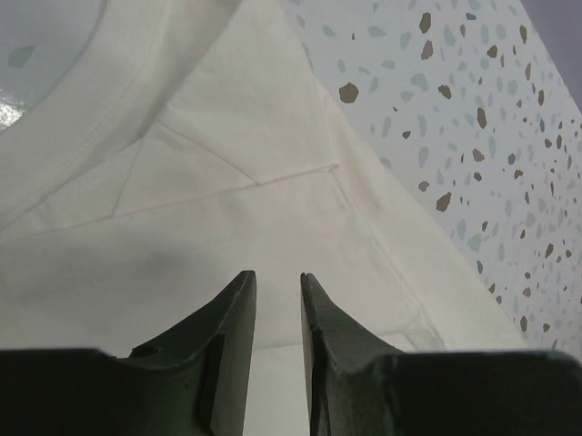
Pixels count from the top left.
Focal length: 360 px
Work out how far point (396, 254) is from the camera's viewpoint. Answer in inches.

roughly 11.6 in

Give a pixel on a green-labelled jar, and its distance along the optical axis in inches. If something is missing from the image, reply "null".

null

